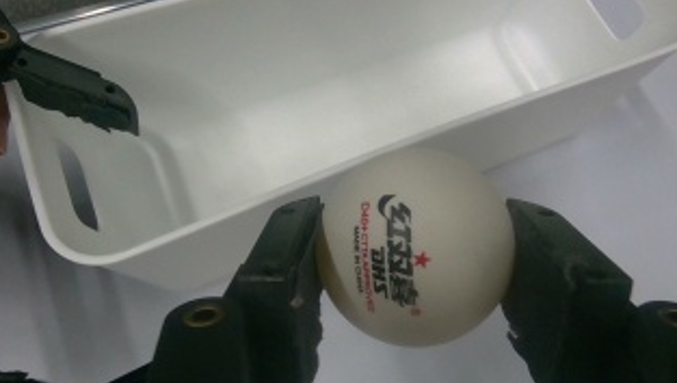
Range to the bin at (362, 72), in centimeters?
It's about 29 centimeters away.
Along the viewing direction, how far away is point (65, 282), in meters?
0.25 meters, roughly.
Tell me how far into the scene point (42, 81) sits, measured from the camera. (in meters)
Depth: 0.17 meters.
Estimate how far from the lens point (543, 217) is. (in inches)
4 inches from the camera.
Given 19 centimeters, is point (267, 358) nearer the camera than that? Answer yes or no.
yes
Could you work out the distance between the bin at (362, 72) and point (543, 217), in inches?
~9 inches
